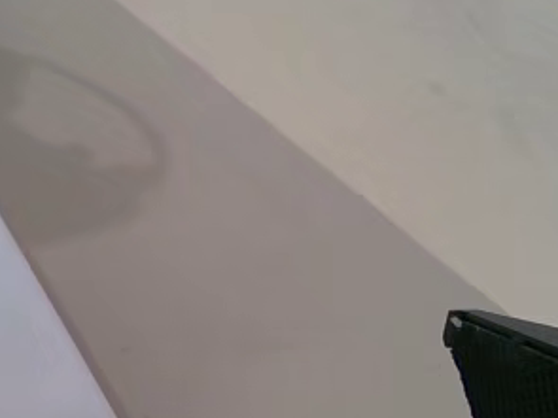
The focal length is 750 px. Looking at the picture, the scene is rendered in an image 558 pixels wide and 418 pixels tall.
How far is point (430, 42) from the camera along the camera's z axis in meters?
0.55

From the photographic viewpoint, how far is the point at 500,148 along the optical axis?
46.7 cm

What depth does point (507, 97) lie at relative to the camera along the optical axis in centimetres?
52.1

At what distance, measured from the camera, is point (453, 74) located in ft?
1.72

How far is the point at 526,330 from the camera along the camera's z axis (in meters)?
0.09
